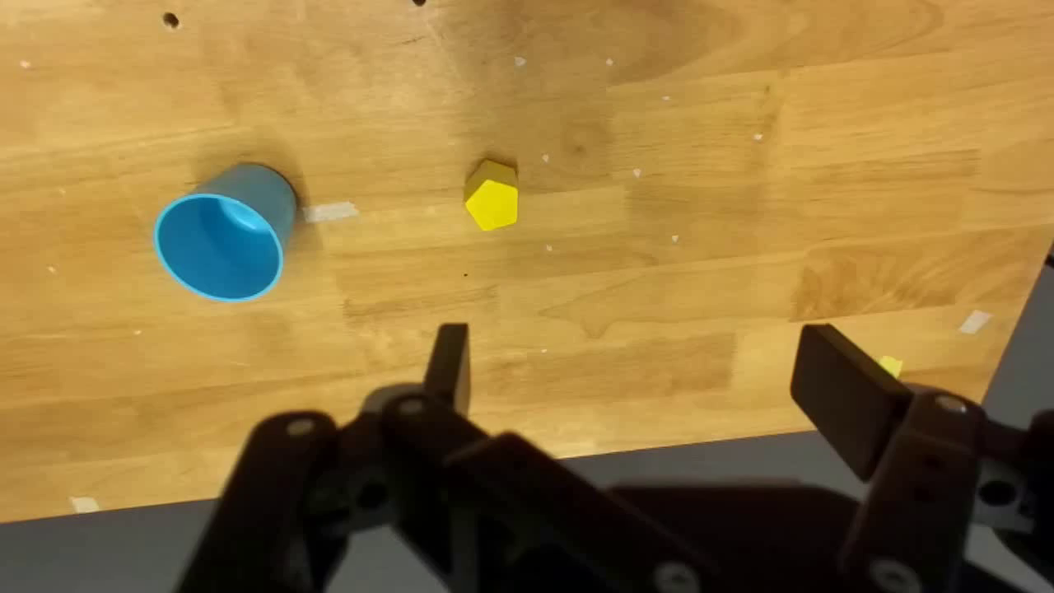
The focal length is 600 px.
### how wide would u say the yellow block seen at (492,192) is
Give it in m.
0.037 meters

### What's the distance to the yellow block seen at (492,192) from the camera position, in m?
Depth: 0.424 meters.

